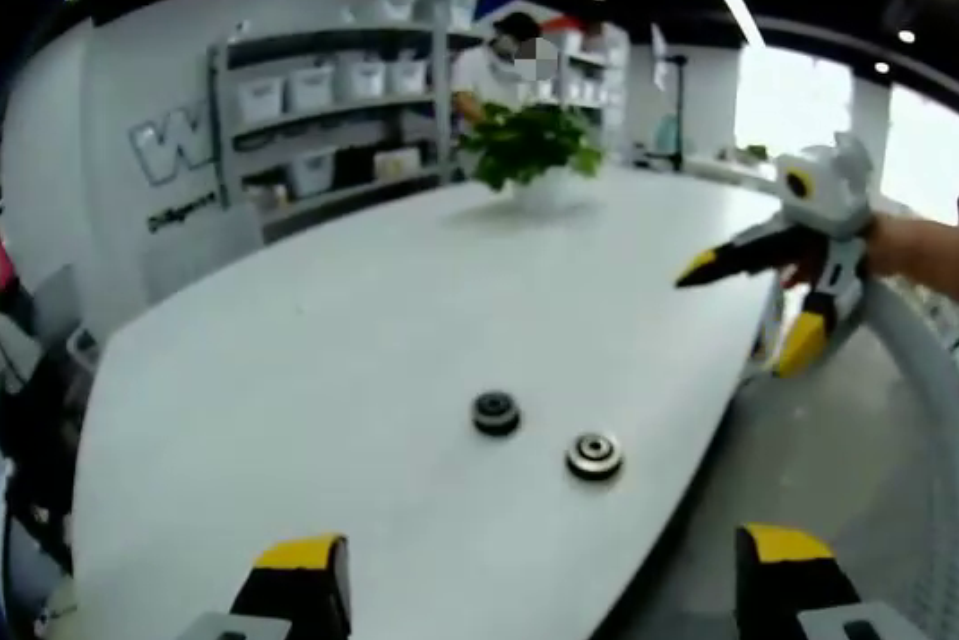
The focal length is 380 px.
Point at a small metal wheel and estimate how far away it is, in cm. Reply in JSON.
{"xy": [596, 452], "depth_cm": 28.4}
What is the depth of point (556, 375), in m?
0.391
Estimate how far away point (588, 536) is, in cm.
24.4
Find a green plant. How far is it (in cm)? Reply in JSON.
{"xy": [540, 138], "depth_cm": 76.9}
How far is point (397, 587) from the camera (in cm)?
20.9
